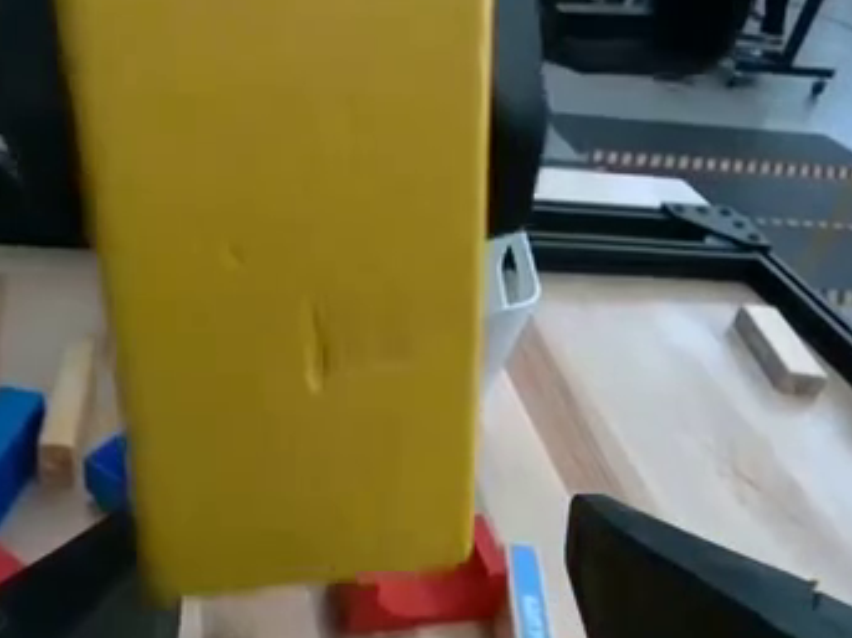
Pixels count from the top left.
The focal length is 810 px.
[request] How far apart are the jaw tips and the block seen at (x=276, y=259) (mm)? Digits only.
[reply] 56
